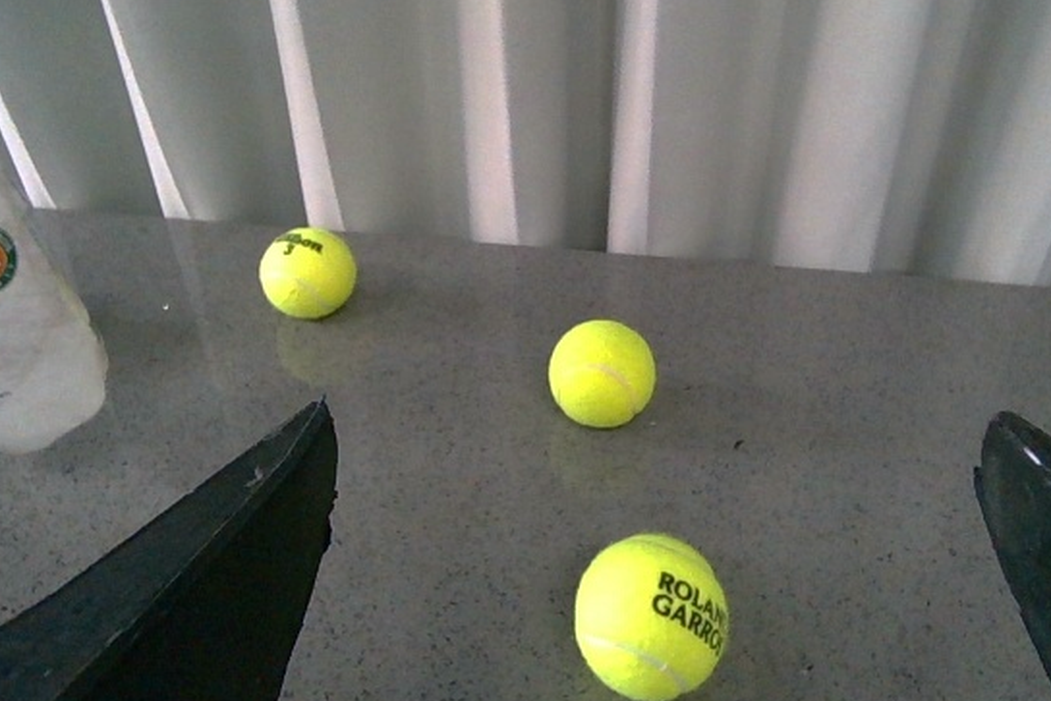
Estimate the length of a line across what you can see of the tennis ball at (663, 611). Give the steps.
Actual size ≈ 6.4 cm
Edge pixels: (581, 652), (718, 584)
Apparent size = √((718 − 581)² + (652 − 584)²) = 153 px
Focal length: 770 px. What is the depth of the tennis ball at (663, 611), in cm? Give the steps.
Distance = focal length × actual size ÷ apparent size = 770 × 6.4 ÷ 153 = 32.2 cm
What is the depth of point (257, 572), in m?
0.080
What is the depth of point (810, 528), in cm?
42.6
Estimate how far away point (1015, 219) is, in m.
0.650
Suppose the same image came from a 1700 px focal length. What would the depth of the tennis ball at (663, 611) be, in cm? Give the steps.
Distance = focal length × actual size ÷ apparent size = 1700 × 6.4 ÷ 153 = 71.1 cm
